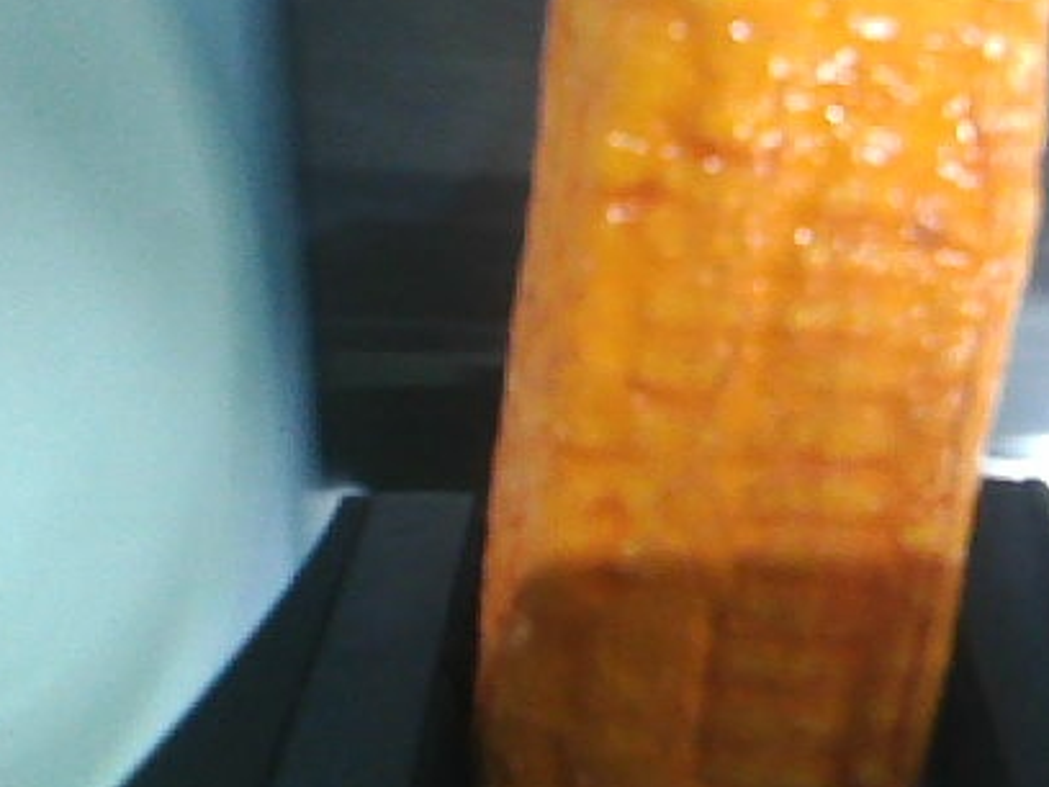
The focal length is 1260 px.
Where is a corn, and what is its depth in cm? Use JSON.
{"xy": [793, 109], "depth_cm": 7.2}
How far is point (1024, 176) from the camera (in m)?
0.077
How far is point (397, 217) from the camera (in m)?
0.141
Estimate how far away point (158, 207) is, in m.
0.173
